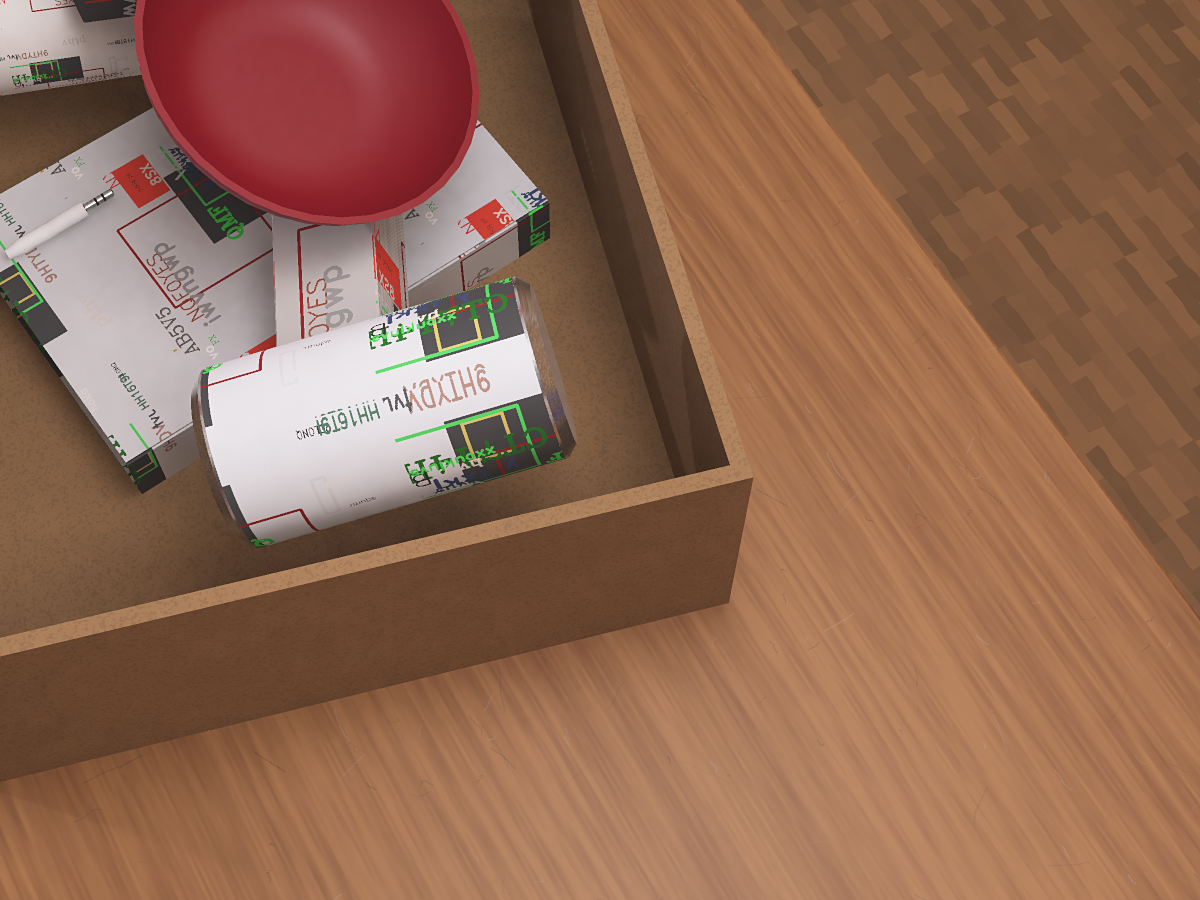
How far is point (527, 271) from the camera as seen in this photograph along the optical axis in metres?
0.832

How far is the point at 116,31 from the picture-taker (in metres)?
0.795

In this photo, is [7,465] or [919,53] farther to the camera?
[919,53]

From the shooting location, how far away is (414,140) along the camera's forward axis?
762 mm

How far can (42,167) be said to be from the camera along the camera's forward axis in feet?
2.798

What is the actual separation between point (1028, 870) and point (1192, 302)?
97.5 cm

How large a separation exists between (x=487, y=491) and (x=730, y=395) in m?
0.112

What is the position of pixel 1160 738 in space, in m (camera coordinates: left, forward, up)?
(-0.220, 0.746, -0.113)

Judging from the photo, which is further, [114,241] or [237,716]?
[114,241]

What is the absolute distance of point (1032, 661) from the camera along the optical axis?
75.9cm

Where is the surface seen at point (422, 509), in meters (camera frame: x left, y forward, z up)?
(0.073, 0.782, -0.024)

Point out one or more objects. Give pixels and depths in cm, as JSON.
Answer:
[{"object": "plug", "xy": [55, 226], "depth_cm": 79.8}, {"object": "bowl", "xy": [314, 99], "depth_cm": 75.9}]

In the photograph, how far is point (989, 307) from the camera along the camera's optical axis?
5.216 feet

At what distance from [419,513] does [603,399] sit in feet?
0.303

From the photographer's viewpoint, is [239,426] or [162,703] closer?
[239,426]

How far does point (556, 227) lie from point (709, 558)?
19.6cm

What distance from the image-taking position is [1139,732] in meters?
0.747

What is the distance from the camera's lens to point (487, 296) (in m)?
0.648
